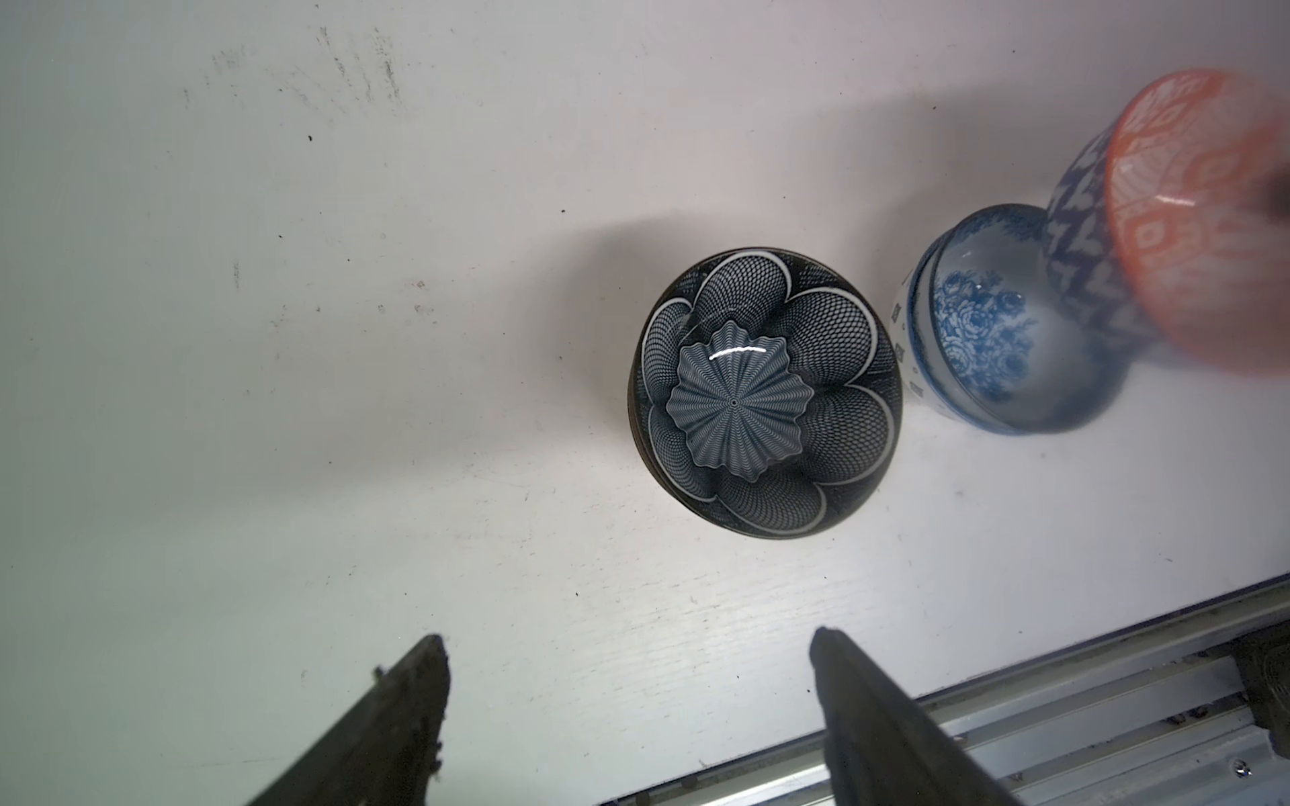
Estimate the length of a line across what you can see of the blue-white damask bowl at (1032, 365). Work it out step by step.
Actual size ≈ 12.2 cm
Edges: (956, 226), (1068, 429)
Apparent size = sqrt((1068 - 956)^2 + (429 - 226)^2) = 232 px
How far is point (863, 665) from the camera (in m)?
0.08
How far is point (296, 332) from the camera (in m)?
0.28
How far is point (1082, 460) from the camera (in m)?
0.31
